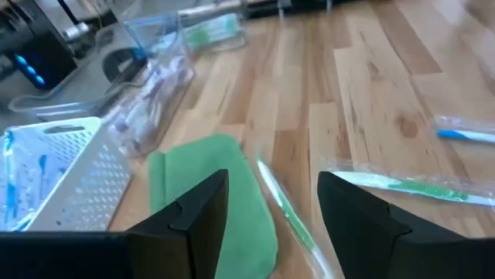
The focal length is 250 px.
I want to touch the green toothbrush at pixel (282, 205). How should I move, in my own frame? Right 2.3 centimetres, down 8.8 centimetres, forward 11.4 centimetres.
